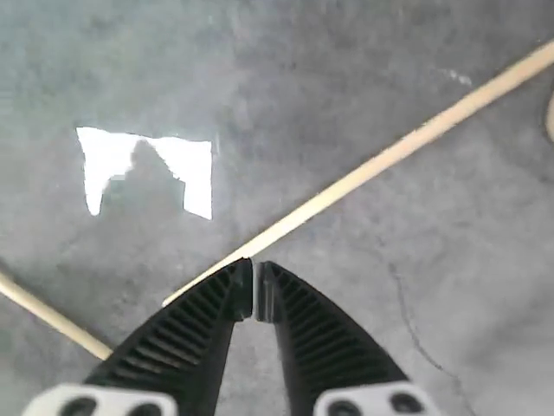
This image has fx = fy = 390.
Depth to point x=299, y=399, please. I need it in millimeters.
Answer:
Roughly 79 millimeters
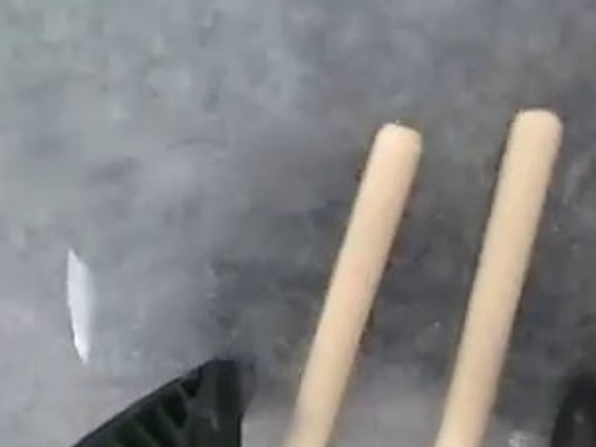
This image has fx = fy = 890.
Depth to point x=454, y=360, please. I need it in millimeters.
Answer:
Roughly 110 millimeters
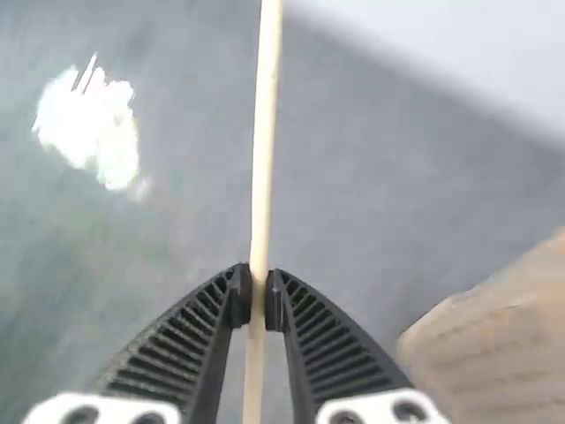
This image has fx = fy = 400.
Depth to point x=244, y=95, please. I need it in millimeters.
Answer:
Roughly 389 millimeters
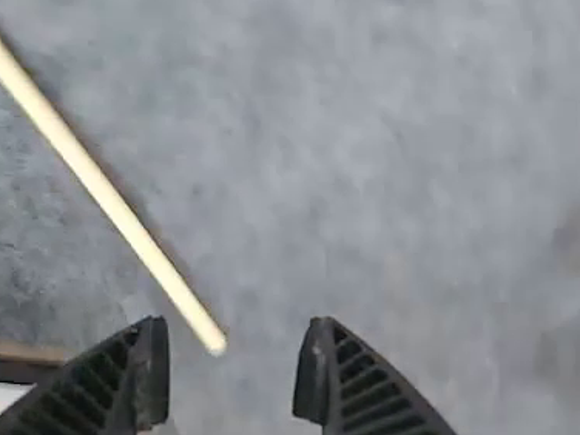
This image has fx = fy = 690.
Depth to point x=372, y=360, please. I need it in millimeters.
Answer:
Roughly 118 millimeters
